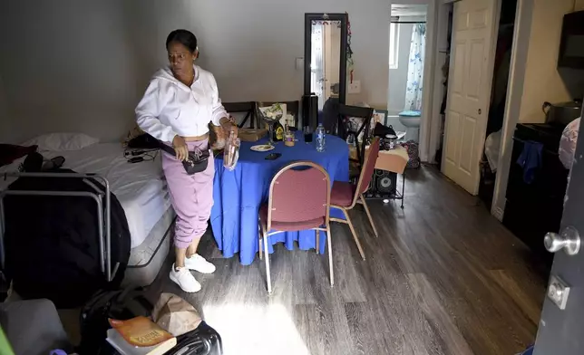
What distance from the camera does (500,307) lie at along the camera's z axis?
2.35 meters

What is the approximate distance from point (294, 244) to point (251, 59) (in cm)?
232

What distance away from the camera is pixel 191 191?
240 centimetres

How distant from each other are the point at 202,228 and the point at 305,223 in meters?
0.63

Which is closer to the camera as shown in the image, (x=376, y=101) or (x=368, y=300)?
(x=368, y=300)

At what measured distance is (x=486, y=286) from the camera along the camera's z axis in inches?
101

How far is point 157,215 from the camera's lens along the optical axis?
8.61ft

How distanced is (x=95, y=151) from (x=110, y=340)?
243cm

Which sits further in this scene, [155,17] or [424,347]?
[155,17]

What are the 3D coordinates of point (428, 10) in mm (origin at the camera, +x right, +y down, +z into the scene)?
(1570, -1924, 4816)

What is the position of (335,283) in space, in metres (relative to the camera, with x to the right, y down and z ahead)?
(0.27, 0.66, 2.62)

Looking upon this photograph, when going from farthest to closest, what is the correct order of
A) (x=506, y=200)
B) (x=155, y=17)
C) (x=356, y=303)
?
(x=155, y=17)
(x=506, y=200)
(x=356, y=303)

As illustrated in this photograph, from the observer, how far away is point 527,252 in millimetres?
2994

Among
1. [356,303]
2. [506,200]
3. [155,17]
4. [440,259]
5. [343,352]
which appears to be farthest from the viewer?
[155,17]

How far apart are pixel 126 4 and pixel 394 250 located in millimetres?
3342

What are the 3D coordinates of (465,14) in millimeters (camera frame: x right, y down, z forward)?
(1736, -1637, 4188)

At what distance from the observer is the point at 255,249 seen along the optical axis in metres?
2.87

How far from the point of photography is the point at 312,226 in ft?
8.34

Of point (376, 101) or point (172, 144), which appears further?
point (376, 101)

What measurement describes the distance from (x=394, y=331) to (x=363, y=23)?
350cm

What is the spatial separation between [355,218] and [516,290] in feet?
4.60

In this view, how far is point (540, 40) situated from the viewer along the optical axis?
307 cm

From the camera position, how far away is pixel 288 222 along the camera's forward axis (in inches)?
99.4
